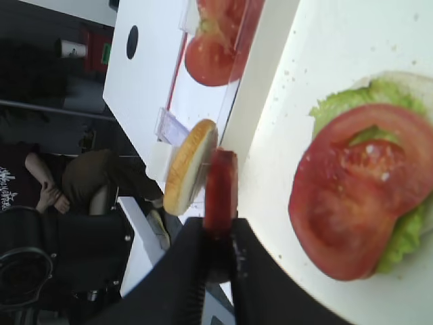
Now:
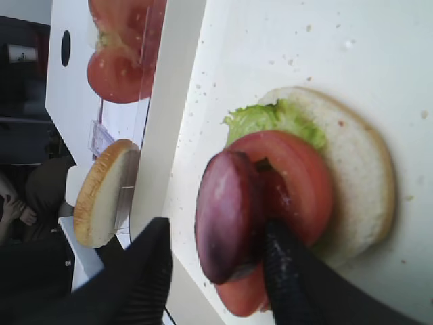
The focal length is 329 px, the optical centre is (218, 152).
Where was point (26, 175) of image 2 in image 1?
[64, 165]
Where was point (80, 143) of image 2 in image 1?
[142, 129]
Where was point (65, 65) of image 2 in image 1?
[130, 57]
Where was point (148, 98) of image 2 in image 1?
[237, 81]
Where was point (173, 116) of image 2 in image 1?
[258, 100]
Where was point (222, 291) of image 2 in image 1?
[317, 251]
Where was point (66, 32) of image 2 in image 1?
[134, 26]
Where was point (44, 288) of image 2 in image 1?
[105, 258]
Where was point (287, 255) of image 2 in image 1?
on the gripper
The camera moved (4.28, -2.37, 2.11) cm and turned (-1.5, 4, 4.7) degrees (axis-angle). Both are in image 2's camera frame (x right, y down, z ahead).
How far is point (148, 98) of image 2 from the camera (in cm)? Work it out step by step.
In image 1: (237, 81)
Lens distortion: small
With the camera's turn undone = (237, 81) rotated by (1.5, -4, -4.7) degrees = (208, 72)
Shift in x = 208 - 148 = 60 px
Pixels from centre = 208 - 218 = -10 px
Depth = (focal length · move right - pixels from centre · move ahead) / shift = (329 · 4.28 - (-10) · 2.11) / 60 = (1408.12 - (-21.1)) / 60 = 1429.22 / 60 = 23.8 cm
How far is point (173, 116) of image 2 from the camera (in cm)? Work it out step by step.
In image 1: (258, 100)
Lens distortion: small
With the camera's turn undone = (258, 100) rotated by (1.5, -4, -4.7) degrees = (230, 89)
Shift in x = 230 - 173 = 57 px
Pixels from centre = 230 - 218 = 12 px
Depth = (focal length · move right - pixels from centre · move ahead) / shift = (329 · 4.28 - 12 · 2.11) / 57 = (1408.12 - 25.32) / 57 = 1382.8 / 57 = 24.3 cm
